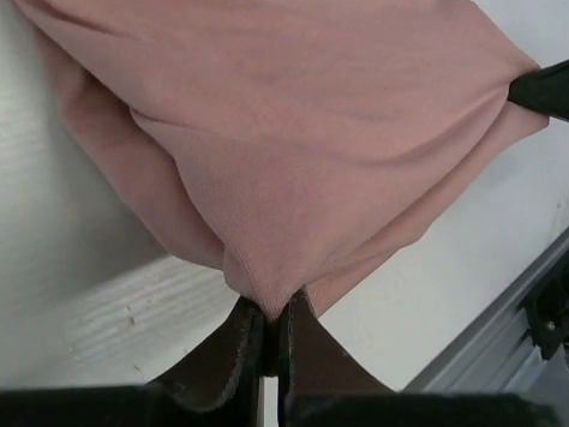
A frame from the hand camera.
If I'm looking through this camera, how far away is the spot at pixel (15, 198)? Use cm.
Around 18.5 centimeters.
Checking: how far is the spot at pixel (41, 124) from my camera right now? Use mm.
Around 192 millimeters.
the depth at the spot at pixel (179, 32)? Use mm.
Around 195 millimeters.
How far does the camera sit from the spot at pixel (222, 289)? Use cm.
Around 24.0 centimeters.
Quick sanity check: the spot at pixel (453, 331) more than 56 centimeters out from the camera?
No.
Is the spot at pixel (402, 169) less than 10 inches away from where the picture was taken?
Yes.
